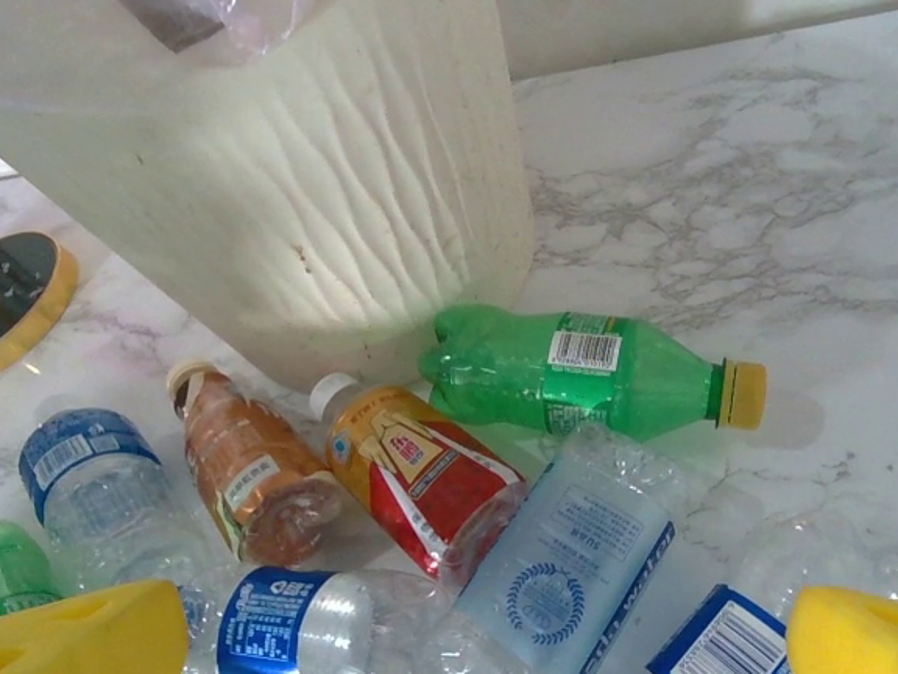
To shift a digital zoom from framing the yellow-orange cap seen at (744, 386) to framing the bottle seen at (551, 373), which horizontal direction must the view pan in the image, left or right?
Left.
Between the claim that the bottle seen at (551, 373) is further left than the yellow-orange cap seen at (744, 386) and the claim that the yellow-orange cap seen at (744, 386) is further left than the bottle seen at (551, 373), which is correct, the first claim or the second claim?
The first claim.
